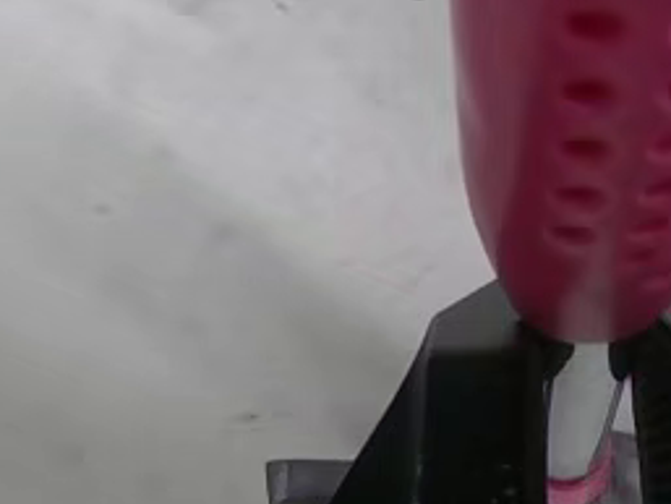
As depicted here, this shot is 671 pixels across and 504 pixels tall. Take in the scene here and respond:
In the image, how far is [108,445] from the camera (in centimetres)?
15.4

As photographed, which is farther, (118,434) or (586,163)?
(118,434)

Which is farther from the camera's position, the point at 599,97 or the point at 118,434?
the point at 118,434

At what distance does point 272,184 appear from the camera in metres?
0.150

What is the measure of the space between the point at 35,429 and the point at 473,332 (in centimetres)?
9.6

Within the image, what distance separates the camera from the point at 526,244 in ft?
0.221

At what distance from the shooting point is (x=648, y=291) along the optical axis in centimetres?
7.2

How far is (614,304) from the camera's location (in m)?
0.074

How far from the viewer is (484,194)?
6.7 cm

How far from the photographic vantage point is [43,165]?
0.501 feet

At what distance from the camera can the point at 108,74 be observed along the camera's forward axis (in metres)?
0.151

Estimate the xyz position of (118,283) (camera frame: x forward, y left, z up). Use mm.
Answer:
(153, 30, -4)

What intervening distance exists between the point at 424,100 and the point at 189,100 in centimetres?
3.3

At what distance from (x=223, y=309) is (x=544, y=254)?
0.090 m

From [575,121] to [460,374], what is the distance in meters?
0.025

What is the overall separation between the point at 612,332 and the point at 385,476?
0.024 meters

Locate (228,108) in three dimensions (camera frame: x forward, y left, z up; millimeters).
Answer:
(150, 15, 21)

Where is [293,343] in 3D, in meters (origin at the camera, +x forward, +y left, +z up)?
(0.151, 0.006, -0.013)

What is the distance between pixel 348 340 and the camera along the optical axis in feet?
0.493
